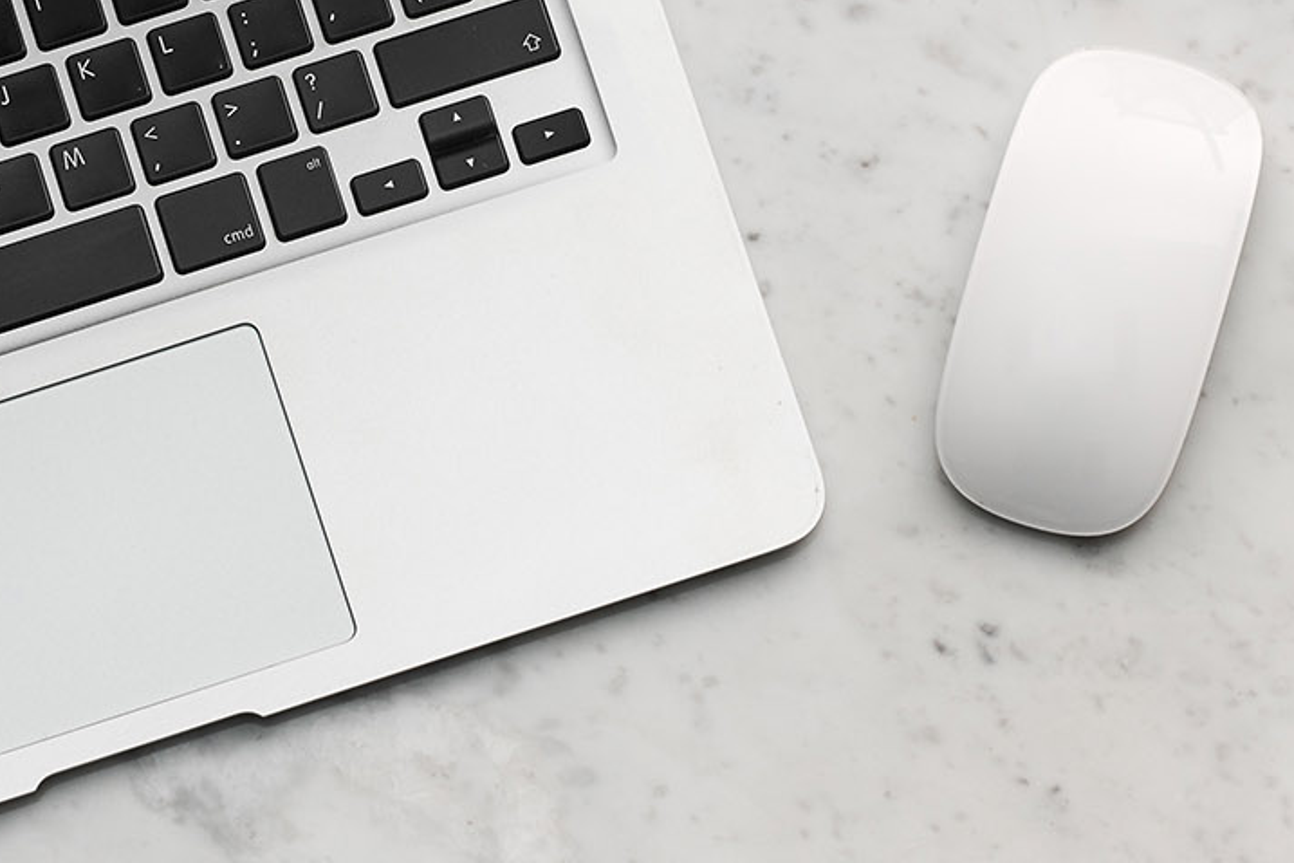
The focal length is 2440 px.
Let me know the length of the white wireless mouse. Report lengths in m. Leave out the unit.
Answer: 0.110
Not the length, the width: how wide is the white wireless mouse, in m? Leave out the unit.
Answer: 0.058
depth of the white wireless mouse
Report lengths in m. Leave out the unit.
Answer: 0.547
